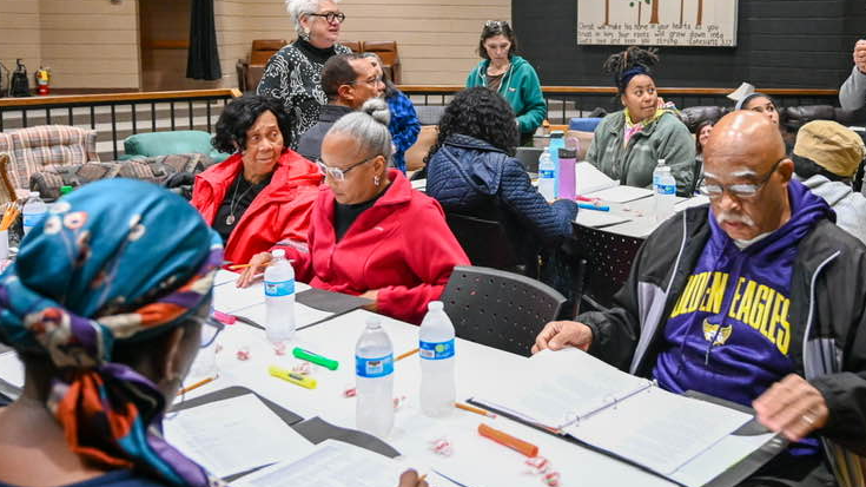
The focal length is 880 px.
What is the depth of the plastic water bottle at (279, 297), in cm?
226.8
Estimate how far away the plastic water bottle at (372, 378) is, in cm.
175.7
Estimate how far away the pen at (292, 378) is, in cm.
203.1
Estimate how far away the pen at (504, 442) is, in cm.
167.5
